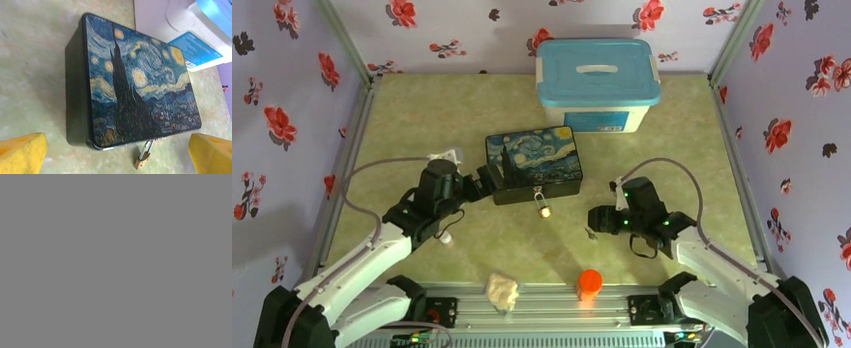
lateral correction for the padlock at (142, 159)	4.4cm right
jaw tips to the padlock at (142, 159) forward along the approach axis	8.8cm
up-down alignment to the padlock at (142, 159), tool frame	16.2cm down
